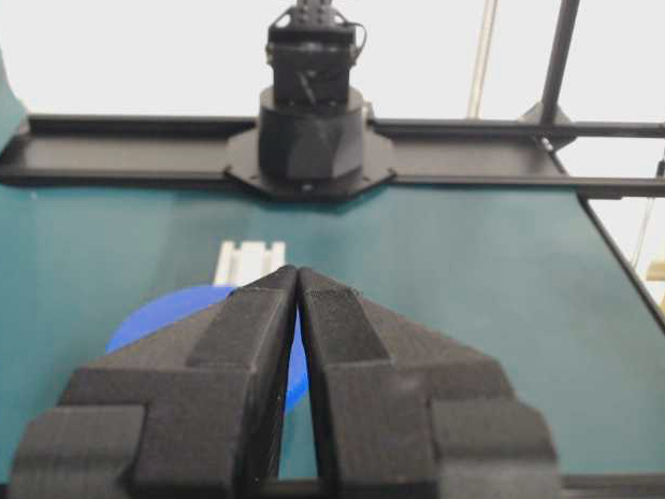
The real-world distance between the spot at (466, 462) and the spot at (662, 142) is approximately 1.094 metres.
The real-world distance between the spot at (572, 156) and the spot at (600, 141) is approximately 0.069 metres.
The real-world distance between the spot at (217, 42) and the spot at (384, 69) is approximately 0.310 metres.
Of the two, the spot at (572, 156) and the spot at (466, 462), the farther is the spot at (572, 156).
